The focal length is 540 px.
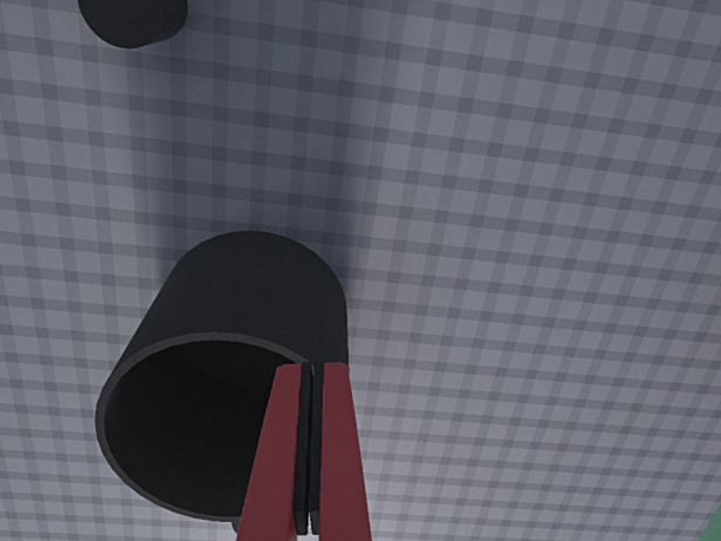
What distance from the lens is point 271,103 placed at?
21.7cm

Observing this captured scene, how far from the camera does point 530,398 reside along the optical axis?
292 mm

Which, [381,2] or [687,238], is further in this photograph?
[687,238]

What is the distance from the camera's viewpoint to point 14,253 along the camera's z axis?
0.24 meters

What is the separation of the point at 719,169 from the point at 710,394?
13.1 centimetres

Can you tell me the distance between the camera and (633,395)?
0.963 feet

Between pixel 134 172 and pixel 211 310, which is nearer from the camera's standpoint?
pixel 211 310

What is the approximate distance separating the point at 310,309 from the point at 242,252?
0.132 ft

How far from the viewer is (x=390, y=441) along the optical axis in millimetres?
302

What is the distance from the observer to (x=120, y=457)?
19.6 centimetres

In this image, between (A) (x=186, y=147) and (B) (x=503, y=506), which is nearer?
(A) (x=186, y=147)

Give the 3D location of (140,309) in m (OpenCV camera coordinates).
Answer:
(-0.103, 0.018, 0.257)

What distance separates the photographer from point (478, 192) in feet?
0.78

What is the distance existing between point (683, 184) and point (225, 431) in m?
0.23

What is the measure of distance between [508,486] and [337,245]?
0.610 feet

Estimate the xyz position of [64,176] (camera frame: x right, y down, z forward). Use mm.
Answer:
(-123, -39, 227)

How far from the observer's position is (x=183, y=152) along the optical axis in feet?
0.74
